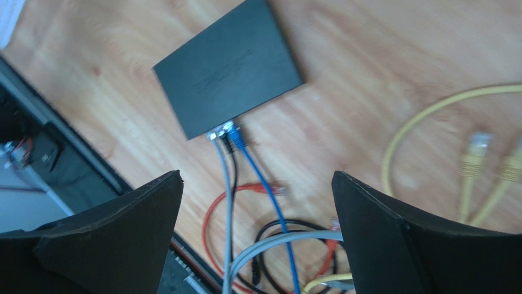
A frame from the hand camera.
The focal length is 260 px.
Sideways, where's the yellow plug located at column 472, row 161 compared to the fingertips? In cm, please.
20.4 centimetres right
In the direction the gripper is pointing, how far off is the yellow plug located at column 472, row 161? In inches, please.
2.5 inches
